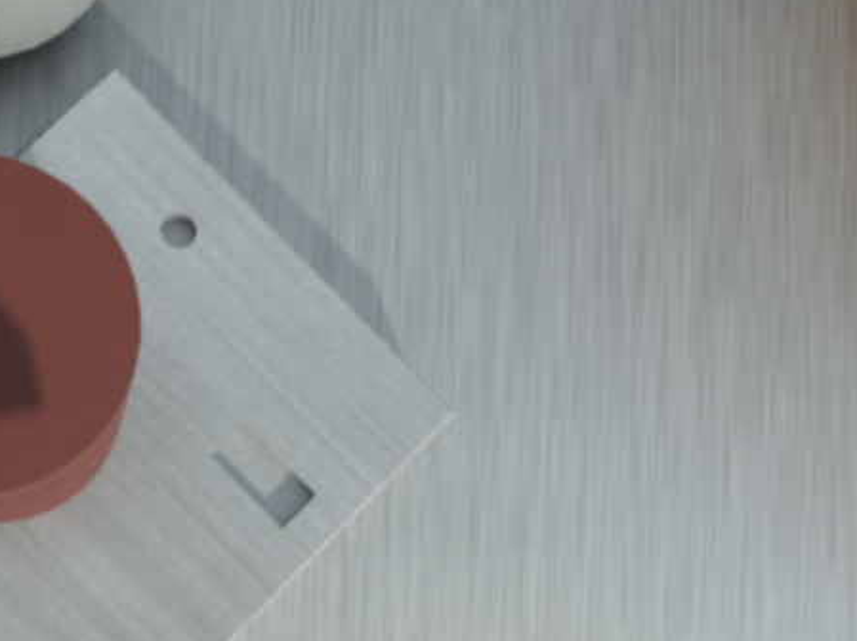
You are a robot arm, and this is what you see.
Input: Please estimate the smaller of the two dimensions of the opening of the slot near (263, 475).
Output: ~0.6 cm.
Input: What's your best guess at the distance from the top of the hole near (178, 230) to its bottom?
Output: ~0.5 cm.
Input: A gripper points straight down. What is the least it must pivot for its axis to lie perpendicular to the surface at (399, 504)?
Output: ~0°.
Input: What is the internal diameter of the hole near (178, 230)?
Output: ~0.5 cm.
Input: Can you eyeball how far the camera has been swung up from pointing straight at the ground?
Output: ~16°.
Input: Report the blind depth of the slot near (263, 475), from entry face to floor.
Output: ~0.3 cm.
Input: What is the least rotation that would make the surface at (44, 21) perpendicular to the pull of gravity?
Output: ~84°.
